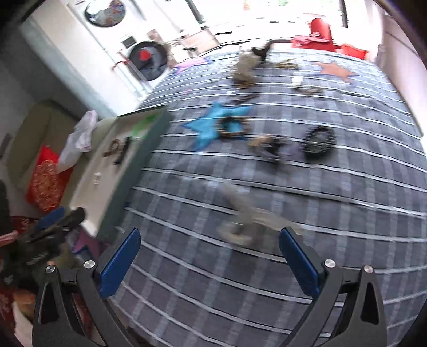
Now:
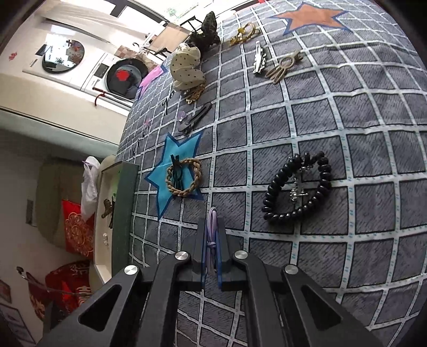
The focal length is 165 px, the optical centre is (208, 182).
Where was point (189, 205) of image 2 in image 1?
[236, 143]
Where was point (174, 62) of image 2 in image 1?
[242, 59]
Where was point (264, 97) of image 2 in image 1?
[298, 101]
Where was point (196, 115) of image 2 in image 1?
[247, 96]
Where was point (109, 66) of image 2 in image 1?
[137, 41]
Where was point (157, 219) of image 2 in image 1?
[193, 153]
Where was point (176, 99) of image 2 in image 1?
[225, 83]
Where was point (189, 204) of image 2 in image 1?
[235, 143]
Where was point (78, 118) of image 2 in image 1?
[93, 72]
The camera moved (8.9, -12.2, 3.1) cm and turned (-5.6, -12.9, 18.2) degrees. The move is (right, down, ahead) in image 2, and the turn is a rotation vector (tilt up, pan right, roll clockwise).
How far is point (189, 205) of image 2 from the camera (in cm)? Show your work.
In image 1: (236, 143)
Lens distortion: small
Without the rotation = (236, 143) rotated by (5.6, 12.9, -18.2) degrees = (259, 109)
Disparity in y = 109 - 205 = -96 px
Pixels from centre = 109 - 182 = -73 px
Depth = (focal length * move down - pixels from centre * move ahead) / disparity = (165 * (-12.2) - (-73) * 3.1) / (-96) = (-2013 - (-226.3)) / (-96) = -1786.7 / (-96) = 18.6 cm
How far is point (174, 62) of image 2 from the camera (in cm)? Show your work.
In image 1: (242, 59)
Lens distortion: too large to triangulate
Depth ≈ 19.7 cm
